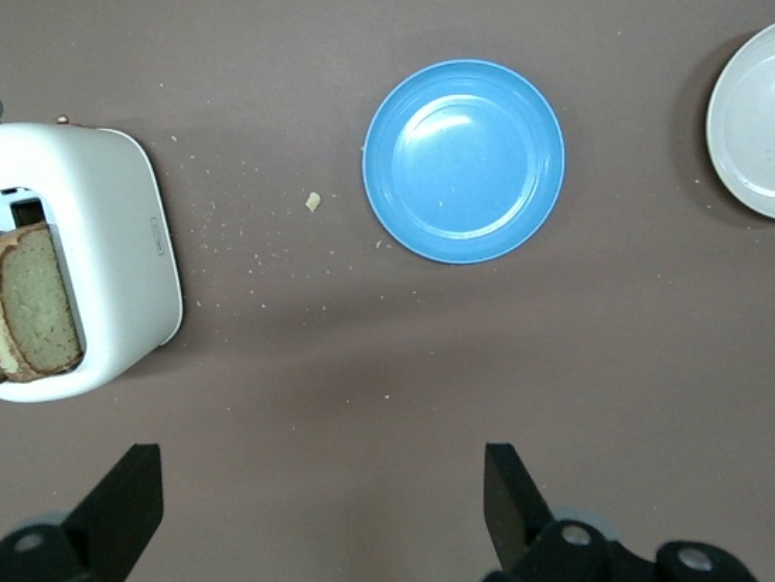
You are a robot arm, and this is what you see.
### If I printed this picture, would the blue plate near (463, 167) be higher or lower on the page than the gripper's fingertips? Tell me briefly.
In the picture, the blue plate near (463, 167) appears higher than the gripper's fingertips.

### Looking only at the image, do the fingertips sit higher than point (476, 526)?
Yes.

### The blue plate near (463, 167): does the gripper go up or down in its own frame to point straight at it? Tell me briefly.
You'd move up.

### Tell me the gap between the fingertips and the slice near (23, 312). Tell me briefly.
Close to 309 mm.

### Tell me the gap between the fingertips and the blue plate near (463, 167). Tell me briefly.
Close to 431 mm.

